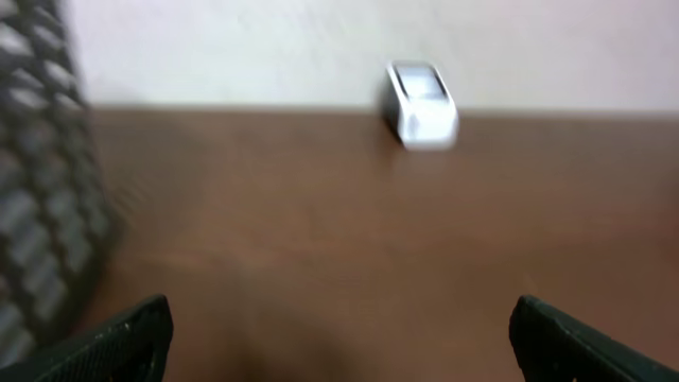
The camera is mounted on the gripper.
pixel x=638, y=192 camera range: 18.4 inches.
pixel x=195, y=113 depth estimate: 20.9 inches.
pixel x=230, y=34 depth estimate: 19.8 inches.
closer: pixel x=518, y=75 or pixel x=505, y=202: Pixel x=505, y=202.
measured depth of pixel x=595, y=29: 23.7 inches.
distance camera to pixel x=151, y=140: 17.9 inches.
est. distance pixel x=595, y=29 to pixel x=505, y=202: 16.9 inches.
